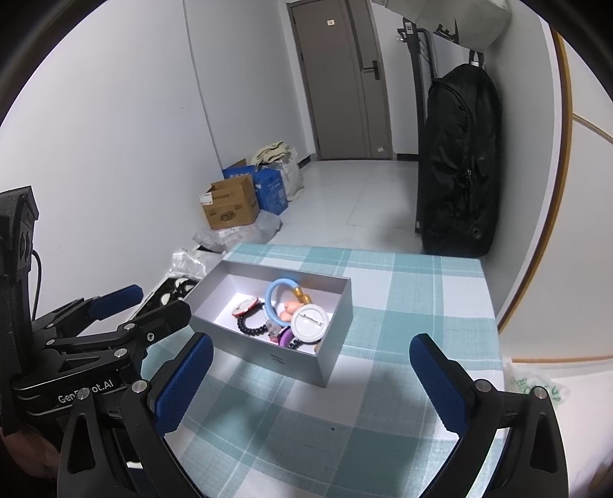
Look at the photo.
Distance to the point at (479, 152) exceeds distance to the point at (220, 404) by how much? In mm, please.
99
From the camera's point of view, is the point at (341, 85) or the point at (176, 247) farther away?
point at (341, 85)
Depth to the point at (391, 126), please. In mm, please.
1957
how far is the point at (341, 85) from the point at (176, 247) in real life
In mm, please.
2105
